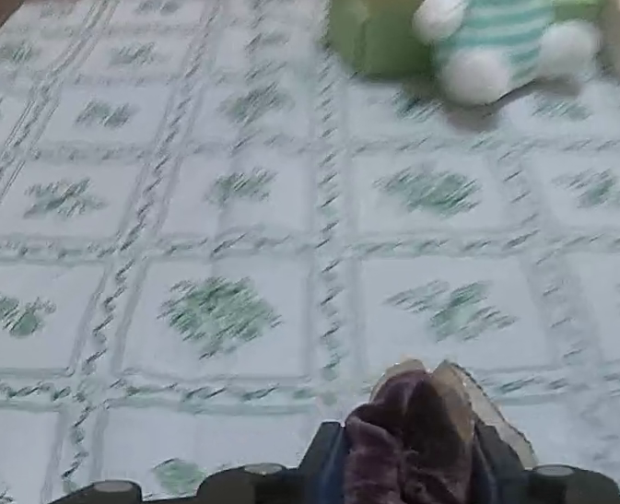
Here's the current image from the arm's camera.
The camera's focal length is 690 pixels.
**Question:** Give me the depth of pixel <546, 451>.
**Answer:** The camera is 9.3 inches from pixel <546, 451>.

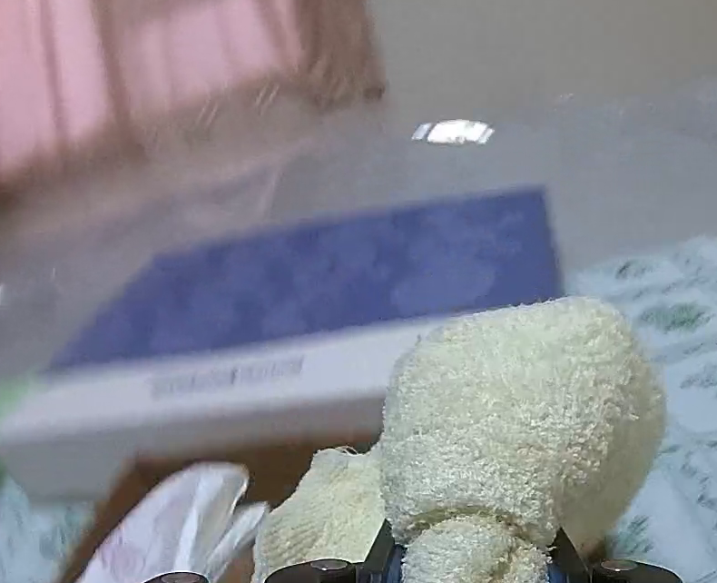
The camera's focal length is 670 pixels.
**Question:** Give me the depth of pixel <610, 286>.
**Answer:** The camera is 18.3 inches from pixel <610, 286>.

